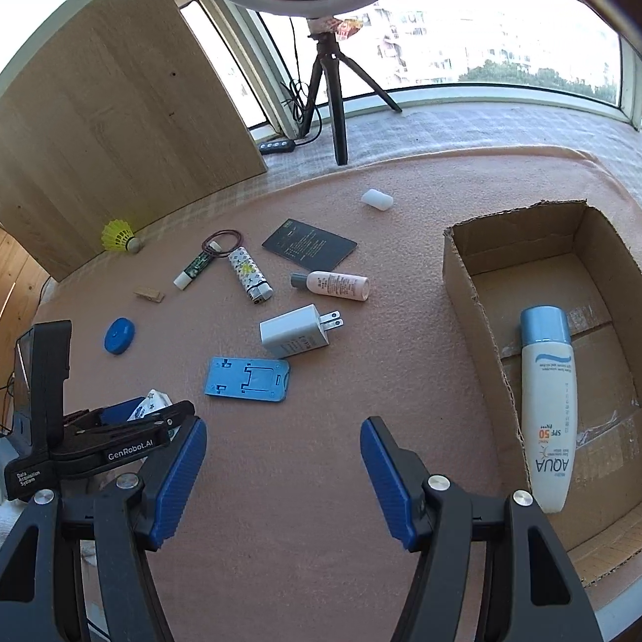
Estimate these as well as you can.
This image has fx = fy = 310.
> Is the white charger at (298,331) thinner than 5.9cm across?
Yes
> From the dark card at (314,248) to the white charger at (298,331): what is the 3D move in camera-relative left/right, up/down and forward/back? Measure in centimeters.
2cm to the left, 9cm down, 7cm back
